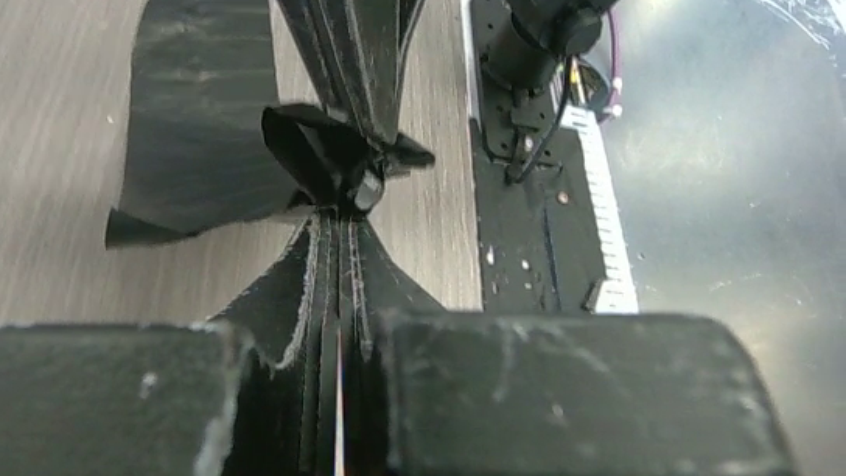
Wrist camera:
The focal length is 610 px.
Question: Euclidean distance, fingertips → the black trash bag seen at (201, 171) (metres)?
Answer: Around 0.321 m

